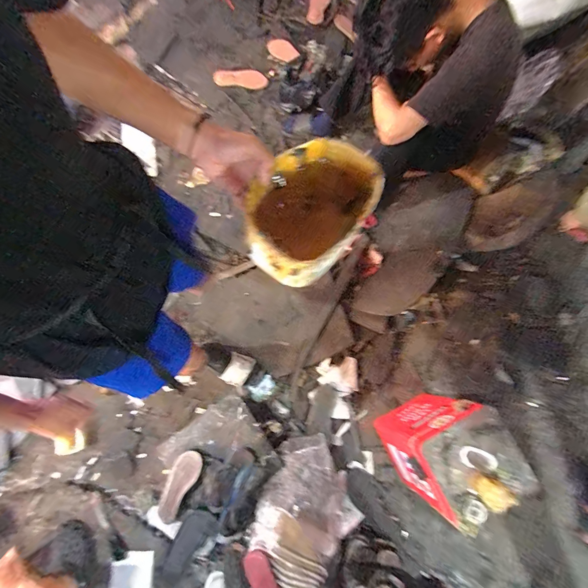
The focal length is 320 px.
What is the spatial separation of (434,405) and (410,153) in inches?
36.29

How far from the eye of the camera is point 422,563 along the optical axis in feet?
3.418

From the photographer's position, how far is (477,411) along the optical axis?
0.853 meters

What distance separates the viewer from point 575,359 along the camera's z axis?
1202mm

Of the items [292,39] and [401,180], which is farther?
[292,39]

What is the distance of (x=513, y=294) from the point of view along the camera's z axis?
1244 millimetres

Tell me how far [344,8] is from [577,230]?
1354mm

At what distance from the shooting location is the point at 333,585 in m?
0.894

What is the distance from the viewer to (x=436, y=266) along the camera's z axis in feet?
4.129

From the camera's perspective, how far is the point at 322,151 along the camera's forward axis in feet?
1.466

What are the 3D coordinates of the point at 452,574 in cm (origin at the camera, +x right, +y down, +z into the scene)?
(50.4, 89.3, 102.1)

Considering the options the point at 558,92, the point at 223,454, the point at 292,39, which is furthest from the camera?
the point at 292,39

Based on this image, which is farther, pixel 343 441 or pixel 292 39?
pixel 292 39

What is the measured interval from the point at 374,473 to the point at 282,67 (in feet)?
5.455

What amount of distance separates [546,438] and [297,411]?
2.918 feet

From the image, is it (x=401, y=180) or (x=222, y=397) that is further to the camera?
(x=401, y=180)

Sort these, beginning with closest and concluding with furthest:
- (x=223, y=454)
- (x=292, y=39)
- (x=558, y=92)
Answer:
1. (x=223, y=454)
2. (x=558, y=92)
3. (x=292, y=39)

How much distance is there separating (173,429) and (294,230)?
929mm

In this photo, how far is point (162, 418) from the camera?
112.9cm

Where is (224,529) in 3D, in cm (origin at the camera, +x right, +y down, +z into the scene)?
(-22.1, 74.6, 101.9)

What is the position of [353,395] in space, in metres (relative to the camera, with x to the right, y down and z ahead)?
(0.218, 0.371, 1.174)

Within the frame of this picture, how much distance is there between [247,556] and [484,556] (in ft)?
2.479

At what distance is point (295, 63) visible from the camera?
1.401 metres
